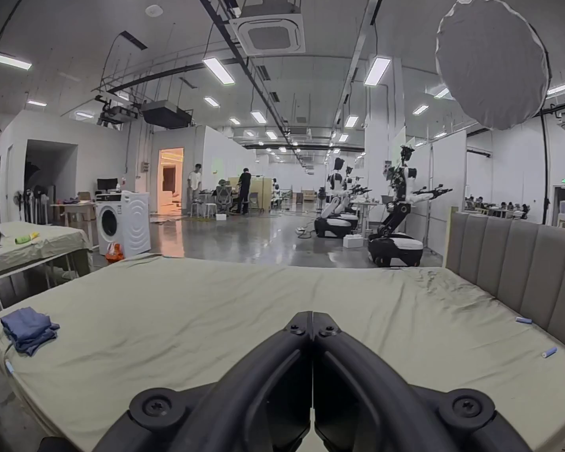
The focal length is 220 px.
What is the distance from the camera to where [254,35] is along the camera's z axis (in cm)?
261.9

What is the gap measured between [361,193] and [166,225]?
4.713 m

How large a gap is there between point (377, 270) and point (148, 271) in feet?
4.057

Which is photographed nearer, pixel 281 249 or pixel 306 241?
pixel 281 249

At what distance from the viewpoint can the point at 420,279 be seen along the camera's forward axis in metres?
0.959

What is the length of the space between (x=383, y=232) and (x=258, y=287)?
220.7 cm

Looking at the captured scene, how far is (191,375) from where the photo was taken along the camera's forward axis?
416 millimetres

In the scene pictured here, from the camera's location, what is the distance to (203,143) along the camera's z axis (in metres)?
7.101

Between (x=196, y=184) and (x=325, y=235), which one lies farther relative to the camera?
(x=196, y=184)

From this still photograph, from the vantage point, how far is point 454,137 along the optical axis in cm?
223.9

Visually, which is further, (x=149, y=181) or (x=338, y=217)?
(x=149, y=181)

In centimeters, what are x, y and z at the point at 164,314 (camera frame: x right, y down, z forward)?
(-40.7, 29.5, 66.5)

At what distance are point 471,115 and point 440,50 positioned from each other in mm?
496

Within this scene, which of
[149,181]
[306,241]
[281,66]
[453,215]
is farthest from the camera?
[149,181]

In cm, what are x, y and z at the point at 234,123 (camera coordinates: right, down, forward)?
(-204.4, -410.8, 840.0)

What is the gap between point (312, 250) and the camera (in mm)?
3415

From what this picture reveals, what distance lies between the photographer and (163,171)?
752.5 cm

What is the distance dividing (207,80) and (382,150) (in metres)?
6.596

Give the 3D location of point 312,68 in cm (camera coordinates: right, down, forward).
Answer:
(85.1, -526.0, 626.2)

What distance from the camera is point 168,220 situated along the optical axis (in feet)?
19.612

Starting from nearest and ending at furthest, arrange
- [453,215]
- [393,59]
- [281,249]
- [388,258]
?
[453,215] < [388,258] < [281,249] < [393,59]

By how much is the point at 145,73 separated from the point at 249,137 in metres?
4.803

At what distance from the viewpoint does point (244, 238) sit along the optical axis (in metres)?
4.191
